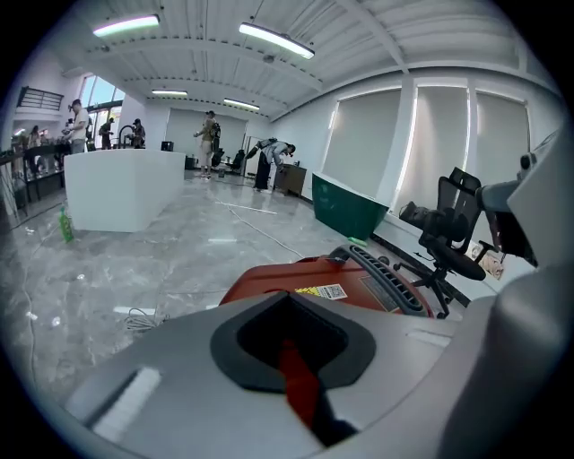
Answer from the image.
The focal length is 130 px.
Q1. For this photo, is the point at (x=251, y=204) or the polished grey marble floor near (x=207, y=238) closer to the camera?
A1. the polished grey marble floor near (x=207, y=238)

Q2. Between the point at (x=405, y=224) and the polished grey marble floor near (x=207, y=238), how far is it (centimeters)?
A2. 213.1 cm

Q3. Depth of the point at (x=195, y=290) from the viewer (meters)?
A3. 0.499 m

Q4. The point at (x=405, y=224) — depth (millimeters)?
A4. 1372 mm

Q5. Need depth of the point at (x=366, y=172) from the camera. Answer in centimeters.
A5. 206.8 cm

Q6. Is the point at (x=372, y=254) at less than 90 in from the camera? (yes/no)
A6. yes

